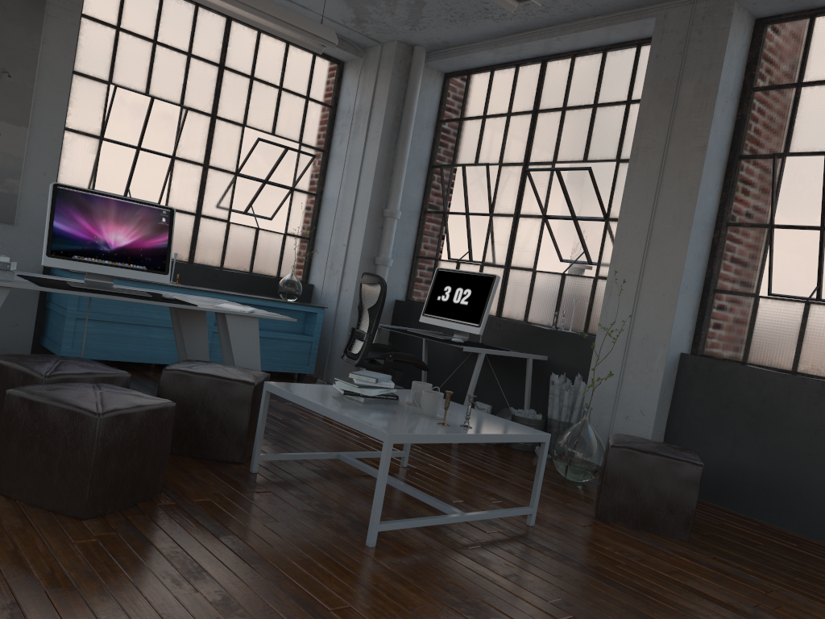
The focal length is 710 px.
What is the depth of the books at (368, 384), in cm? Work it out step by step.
Opposite edges: (336, 382), (394, 383)
Physical size ≈ 28.1 cm
Size in the image = √((394 − 336)² + (383 − 382)²) = 58 px
Depth = focal length × physical size / size in the image = 710 × 28.1 / 58 = 344.0 cm
